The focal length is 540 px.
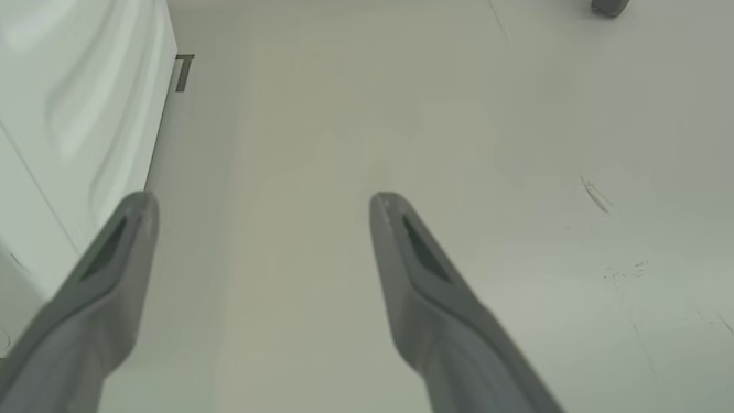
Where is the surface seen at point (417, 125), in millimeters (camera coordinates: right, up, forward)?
(56, 100, 692)

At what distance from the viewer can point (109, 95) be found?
46.3 centimetres

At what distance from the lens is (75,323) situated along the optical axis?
0.070 m

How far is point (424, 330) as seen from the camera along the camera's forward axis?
8.9cm

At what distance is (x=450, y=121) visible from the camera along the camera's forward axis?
699mm

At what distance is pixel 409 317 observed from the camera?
0.309ft

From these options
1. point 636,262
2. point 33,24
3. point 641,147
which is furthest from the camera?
point 641,147

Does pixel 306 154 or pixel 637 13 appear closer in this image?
pixel 306 154

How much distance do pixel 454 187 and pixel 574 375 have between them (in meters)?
0.221

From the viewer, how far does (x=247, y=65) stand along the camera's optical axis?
770mm

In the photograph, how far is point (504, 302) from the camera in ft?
1.749

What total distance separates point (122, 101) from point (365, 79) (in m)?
0.349

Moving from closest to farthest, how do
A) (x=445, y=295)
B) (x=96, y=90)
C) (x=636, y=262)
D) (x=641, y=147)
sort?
(x=445, y=295), (x=96, y=90), (x=636, y=262), (x=641, y=147)

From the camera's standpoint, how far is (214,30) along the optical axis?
83.6cm

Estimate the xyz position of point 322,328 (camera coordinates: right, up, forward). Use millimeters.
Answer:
(-43, -112, 501)

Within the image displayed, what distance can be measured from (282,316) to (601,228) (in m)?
0.328

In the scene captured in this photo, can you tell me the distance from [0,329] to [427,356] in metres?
0.412

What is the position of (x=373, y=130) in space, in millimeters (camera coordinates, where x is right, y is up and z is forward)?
(4, 94, 684)

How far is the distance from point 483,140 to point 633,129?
16.9cm

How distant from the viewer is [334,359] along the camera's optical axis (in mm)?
482

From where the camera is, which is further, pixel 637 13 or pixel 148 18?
pixel 637 13

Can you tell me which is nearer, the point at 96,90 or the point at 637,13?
the point at 96,90

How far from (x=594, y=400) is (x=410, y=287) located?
0.444 m
